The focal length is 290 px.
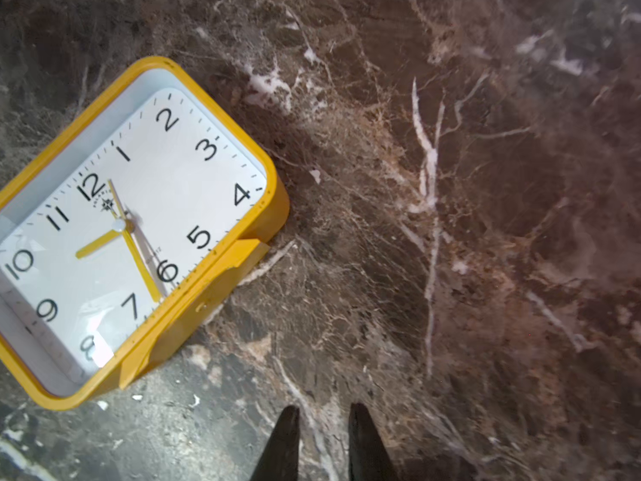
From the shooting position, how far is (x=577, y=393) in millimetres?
159

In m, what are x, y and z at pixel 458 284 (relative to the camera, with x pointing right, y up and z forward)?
(0.081, -0.024, 0.169)

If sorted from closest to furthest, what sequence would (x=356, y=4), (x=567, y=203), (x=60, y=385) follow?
1. (x=60, y=385)
2. (x=567, y=203)
3. (x=356, y=4)

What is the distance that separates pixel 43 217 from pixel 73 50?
11.9 cm

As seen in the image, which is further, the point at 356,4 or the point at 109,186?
the point at 356,4

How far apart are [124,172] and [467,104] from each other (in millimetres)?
203

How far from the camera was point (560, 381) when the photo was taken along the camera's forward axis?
0.524ft

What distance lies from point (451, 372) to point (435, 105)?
0.15 m

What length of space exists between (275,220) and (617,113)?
8.71 inches

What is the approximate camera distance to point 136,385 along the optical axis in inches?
6.43

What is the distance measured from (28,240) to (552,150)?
297mm

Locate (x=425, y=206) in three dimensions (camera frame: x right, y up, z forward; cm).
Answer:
(6.4, 1.9, 17.6)

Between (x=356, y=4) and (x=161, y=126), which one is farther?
(x=356, y=4)

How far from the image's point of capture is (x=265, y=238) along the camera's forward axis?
0.16 m

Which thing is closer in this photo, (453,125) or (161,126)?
(161,126)

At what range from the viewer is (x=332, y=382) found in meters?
0.16

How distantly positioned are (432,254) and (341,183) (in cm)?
6.8

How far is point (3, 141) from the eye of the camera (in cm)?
18.8

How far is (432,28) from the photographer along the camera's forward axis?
0.19 m

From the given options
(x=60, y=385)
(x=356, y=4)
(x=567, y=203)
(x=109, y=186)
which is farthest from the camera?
(x=356, y=4)

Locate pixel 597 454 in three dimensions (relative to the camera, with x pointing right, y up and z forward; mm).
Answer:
(154, -110, 154)

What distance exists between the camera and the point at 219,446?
0.16 m

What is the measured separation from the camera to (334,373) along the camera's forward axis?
0.534ft
